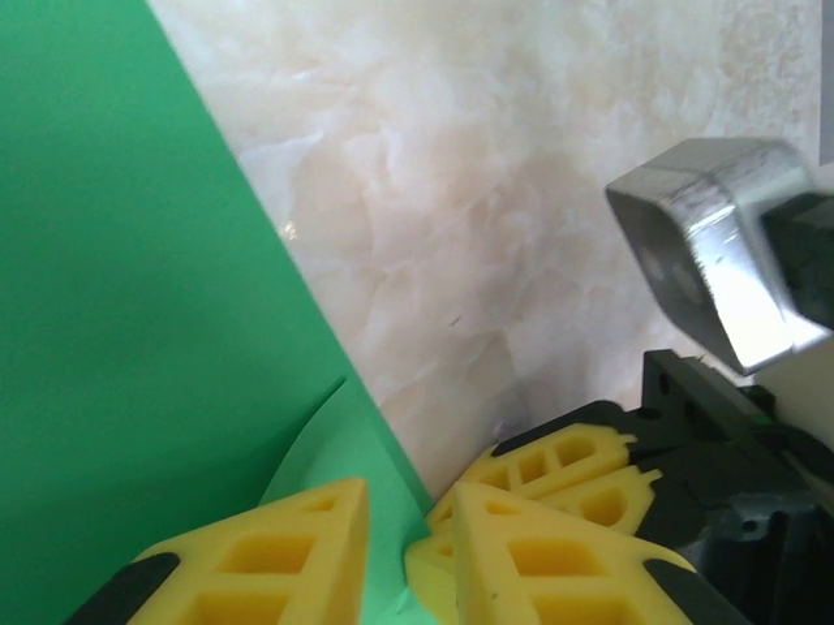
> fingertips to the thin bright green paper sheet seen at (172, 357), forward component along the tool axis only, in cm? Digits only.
1.1
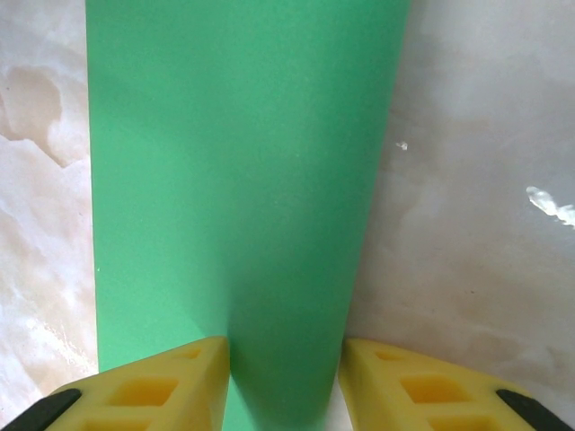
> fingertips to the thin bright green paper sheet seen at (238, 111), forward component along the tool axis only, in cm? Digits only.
1.7
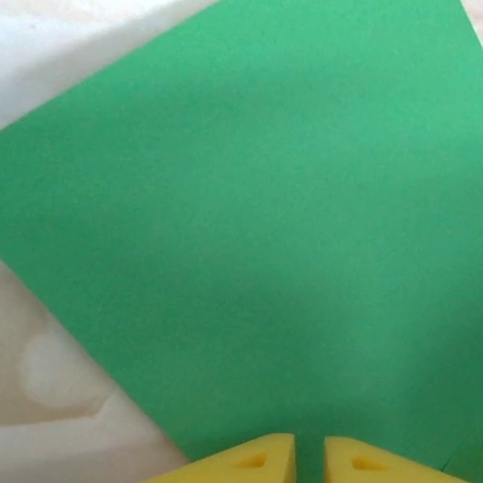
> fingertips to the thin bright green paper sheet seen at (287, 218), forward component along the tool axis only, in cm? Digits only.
1.6
